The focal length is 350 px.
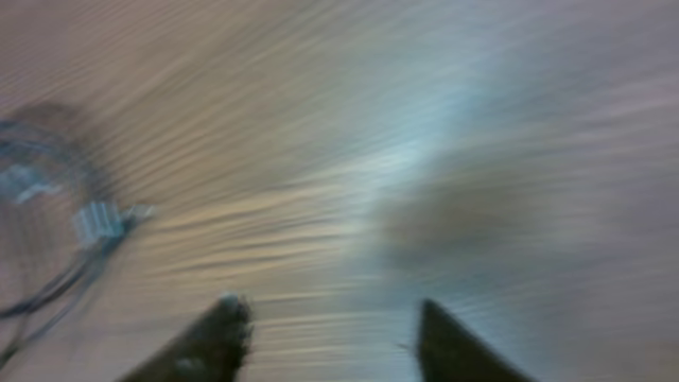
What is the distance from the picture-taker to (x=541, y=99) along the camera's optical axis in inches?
6.87

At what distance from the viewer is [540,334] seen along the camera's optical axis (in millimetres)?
183

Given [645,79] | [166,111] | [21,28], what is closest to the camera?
[645,79]

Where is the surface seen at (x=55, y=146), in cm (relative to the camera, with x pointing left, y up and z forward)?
(24.7, 3.7, 29.9)

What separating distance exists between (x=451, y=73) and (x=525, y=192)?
0.075m

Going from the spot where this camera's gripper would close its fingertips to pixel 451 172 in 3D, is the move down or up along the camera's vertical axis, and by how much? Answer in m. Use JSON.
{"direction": "up", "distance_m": 0.044}

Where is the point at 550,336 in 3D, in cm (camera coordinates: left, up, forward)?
(-11.4, -7.8, 18.2)

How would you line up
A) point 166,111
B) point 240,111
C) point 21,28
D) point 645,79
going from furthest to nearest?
point 21,28 > point 166,111 > point 240,111 > point 645,79

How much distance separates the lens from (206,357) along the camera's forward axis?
0.066 m

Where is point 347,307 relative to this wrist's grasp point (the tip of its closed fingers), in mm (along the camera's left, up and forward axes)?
(-7, -40, 125)

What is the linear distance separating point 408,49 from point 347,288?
14.8cm

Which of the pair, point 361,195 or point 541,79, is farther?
point 361,195

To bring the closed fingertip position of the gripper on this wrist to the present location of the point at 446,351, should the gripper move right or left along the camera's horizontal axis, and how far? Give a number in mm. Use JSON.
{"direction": "right", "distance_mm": 24}

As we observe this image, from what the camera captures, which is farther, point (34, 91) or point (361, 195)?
point (34, 91)

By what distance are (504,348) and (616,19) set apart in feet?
0.577

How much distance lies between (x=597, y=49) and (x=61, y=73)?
0.383 m

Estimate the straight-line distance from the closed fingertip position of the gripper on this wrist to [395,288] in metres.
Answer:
0.121

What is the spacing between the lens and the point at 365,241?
212 millimetres

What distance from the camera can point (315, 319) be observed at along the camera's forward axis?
22.8 centimetres

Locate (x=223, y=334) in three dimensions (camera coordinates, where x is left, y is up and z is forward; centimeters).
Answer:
(2.5, -3.2, 7.5)

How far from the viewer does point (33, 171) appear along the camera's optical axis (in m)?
0.312

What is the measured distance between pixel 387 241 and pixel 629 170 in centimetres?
12.5

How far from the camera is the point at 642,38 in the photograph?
0.522ft

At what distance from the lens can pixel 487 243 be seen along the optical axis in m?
0.189

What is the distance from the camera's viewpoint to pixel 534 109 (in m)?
0.176

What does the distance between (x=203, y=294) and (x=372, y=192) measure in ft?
0.500

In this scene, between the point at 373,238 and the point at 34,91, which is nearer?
the point at 373,238
